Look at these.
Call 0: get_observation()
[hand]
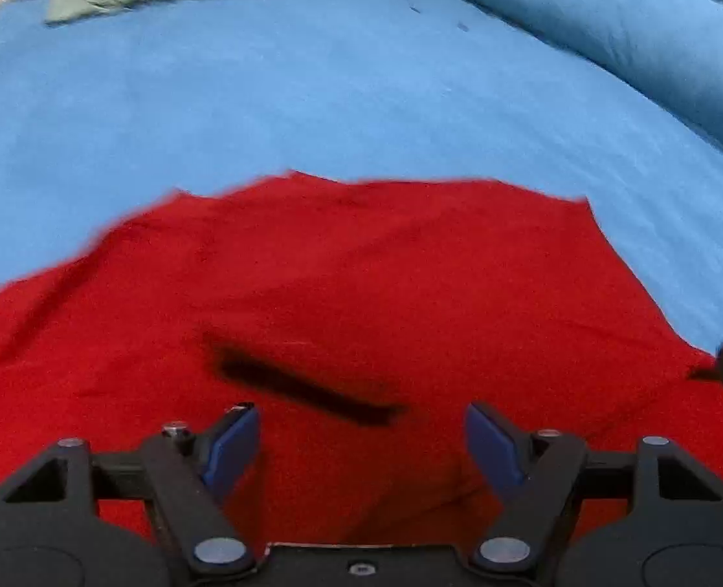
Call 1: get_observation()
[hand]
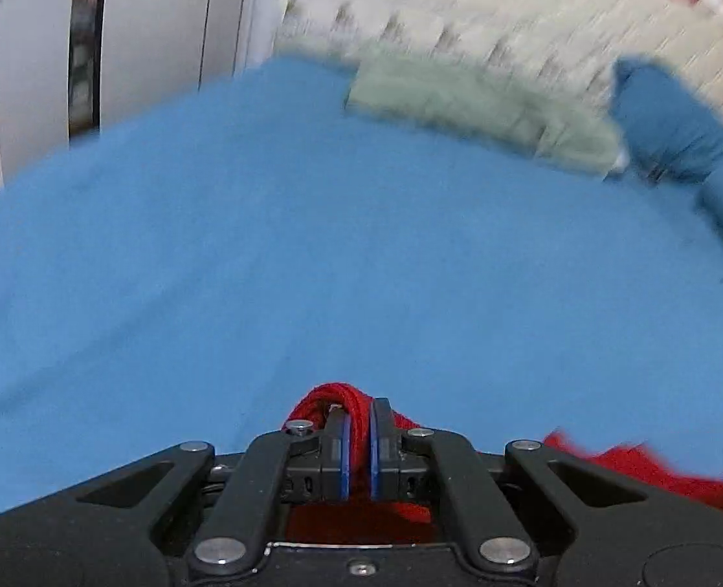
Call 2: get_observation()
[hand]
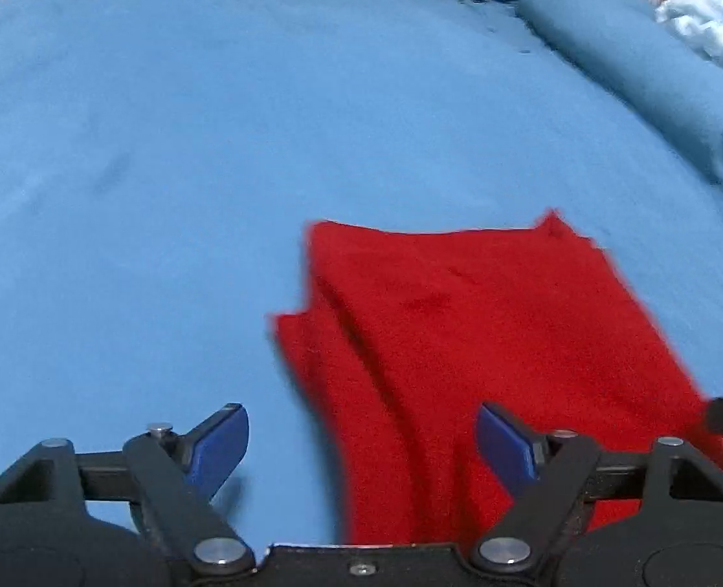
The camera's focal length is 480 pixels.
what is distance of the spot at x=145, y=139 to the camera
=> Around 315 millimetres.
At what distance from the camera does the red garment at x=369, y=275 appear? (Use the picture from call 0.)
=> Close to 258 millimetres.
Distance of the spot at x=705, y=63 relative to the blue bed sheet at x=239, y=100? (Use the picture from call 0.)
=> They're about 518 millimetres apart.
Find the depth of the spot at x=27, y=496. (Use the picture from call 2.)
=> About 73 millimetres from the camera.
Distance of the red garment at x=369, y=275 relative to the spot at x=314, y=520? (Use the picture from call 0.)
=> I'd say 138 millimetres.
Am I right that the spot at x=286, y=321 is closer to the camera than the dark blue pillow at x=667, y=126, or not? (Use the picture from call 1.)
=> yes
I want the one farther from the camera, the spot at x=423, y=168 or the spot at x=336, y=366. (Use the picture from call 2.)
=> It would be the spot at x=423, y=168.
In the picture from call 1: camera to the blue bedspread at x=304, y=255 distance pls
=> It's about 440 millimetres away.
